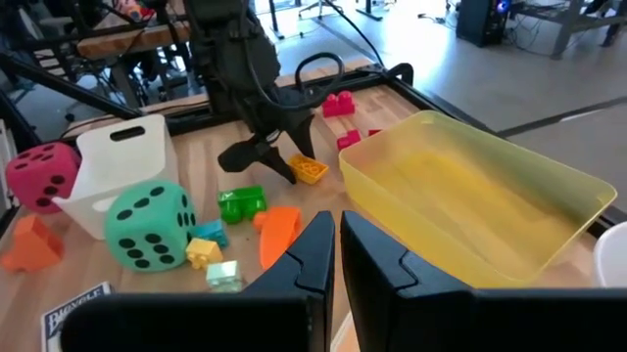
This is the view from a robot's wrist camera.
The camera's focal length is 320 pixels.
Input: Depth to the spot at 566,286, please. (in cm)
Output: That's 32.1 centimeters.
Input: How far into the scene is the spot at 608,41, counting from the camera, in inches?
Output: It's 111.5 inches away.
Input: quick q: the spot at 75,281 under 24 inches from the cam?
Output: yes
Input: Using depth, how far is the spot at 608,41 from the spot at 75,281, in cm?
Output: Roughly 404.9 centimeters in a straight line.
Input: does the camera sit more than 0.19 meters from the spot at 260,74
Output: yes
